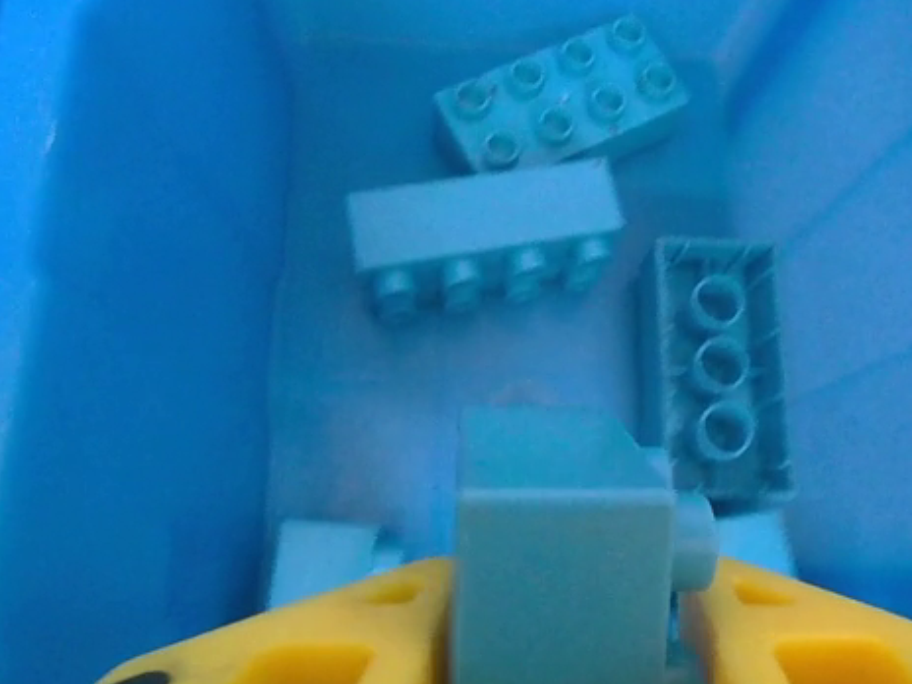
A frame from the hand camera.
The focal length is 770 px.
Input: Tell me the horizontal and vertical moves to align the end effector with the light blue brick. [cm]
Output: left by 0.2 centimeters, up by 2.1 centimeters
